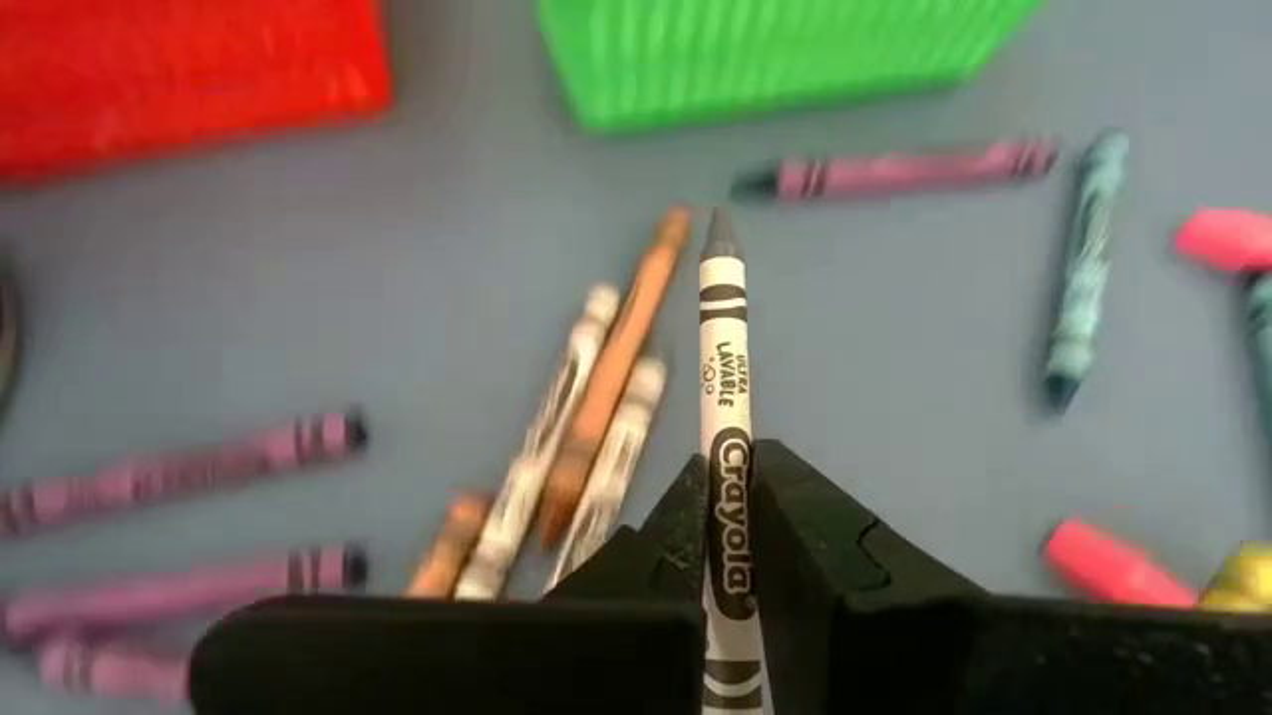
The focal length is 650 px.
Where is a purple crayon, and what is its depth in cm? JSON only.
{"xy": [855, 177], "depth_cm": 17.7}
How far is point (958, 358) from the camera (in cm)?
15.9
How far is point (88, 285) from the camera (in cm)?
16.7
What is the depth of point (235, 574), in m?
0.130
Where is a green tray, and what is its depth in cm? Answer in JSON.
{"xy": [664, 60], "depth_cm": 16.3}
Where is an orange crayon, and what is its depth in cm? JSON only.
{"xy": [581, 445], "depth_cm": 14.2}
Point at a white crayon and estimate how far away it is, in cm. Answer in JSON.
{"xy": [483, 576], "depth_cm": 12.9}
